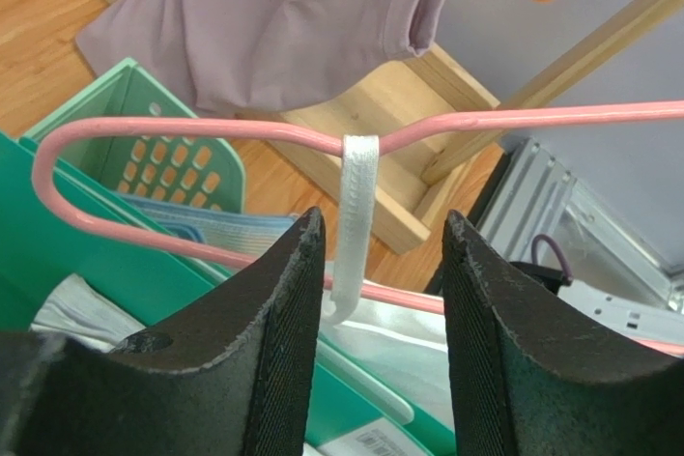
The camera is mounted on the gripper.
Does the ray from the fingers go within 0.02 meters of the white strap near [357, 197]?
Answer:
yes
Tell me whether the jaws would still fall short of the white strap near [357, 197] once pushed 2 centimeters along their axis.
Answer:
no
